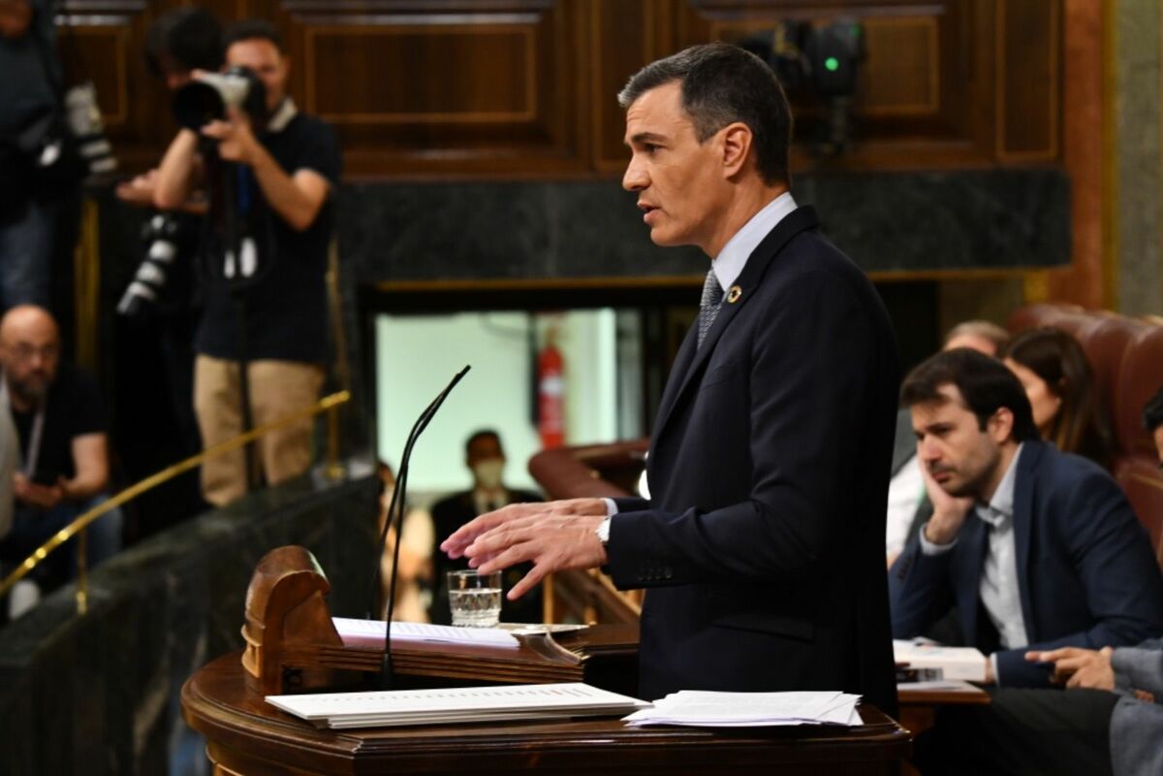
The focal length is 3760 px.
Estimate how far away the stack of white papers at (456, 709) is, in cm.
361.7
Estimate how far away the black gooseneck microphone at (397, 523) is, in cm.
400.8
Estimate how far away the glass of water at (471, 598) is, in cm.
479.3
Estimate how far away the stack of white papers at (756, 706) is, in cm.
357.3
